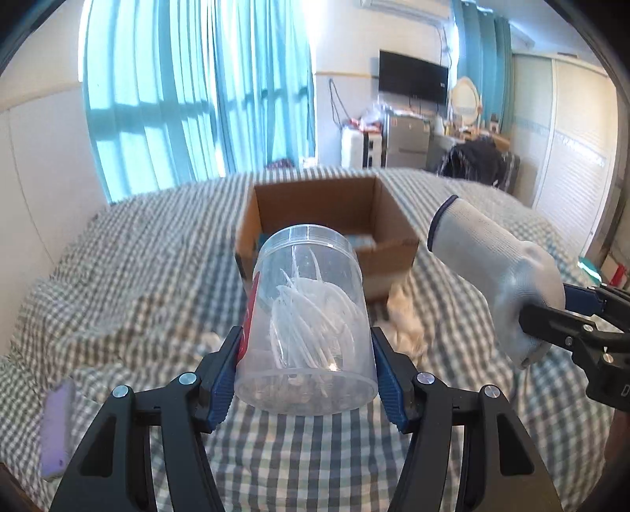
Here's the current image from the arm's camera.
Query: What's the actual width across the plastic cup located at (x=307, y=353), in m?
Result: 0.051 m.
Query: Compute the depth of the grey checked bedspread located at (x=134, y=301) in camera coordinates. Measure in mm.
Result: 316 mm.
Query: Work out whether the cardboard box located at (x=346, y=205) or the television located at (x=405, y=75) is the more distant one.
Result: The television.
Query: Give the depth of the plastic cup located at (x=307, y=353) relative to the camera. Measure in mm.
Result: 80 mm.
